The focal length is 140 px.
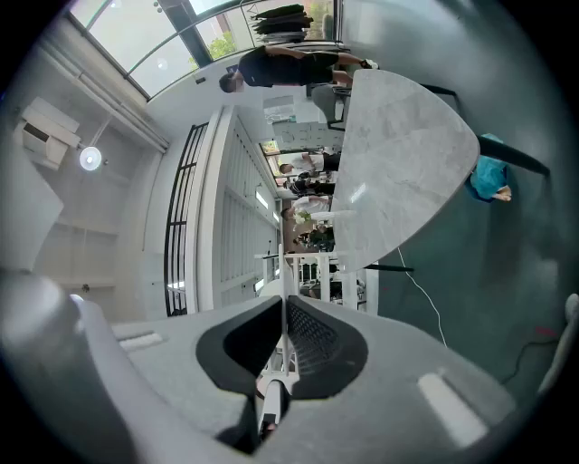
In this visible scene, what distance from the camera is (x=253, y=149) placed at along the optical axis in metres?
3.762

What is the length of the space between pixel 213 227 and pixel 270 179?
3811 millimetres

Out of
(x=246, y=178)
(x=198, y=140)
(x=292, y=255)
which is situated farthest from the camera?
(x=246, y=178)

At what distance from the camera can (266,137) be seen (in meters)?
3.351

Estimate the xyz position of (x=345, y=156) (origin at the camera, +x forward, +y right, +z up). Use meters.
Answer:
(0.728, 0.346, 0.446)

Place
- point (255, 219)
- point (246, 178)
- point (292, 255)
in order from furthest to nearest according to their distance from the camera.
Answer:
point (255, 219), point (246, 178), point (292, 255)

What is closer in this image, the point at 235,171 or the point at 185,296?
the point at 185,296

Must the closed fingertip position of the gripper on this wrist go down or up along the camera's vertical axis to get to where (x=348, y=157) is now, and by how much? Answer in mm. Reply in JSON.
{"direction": "up", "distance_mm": 462}

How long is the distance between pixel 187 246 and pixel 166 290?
1311 millimetres

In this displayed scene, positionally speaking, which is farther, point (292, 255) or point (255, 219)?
point (255, 219)

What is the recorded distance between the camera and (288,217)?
8.645 ft

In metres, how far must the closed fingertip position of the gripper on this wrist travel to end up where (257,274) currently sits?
4.156

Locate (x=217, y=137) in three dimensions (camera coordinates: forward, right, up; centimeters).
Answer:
(217.0, -134.9, 179.7)

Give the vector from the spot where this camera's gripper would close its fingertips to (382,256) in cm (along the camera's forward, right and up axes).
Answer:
(33.2, 35.3, -4.0)

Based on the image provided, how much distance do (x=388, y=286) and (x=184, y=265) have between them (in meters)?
3.220

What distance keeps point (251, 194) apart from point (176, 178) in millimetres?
2155

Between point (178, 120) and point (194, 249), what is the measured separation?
334.4 centimetres

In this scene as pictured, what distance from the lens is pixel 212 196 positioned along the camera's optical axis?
77.84 inches

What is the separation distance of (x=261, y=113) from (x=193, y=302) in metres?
4.033

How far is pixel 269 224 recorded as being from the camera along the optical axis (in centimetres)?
509.9

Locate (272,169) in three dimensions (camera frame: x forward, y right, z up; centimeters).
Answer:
(503.9, -57.7, 239.2)

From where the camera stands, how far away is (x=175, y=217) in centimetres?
225.9

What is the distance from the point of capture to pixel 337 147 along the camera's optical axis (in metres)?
3.448

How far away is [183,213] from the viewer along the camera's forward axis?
7.416 ft

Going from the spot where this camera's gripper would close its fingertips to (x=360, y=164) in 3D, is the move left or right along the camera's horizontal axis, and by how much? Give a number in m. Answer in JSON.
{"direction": "right", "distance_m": 0.342}

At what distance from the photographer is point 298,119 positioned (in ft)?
7.944

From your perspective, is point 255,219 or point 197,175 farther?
point 255,219
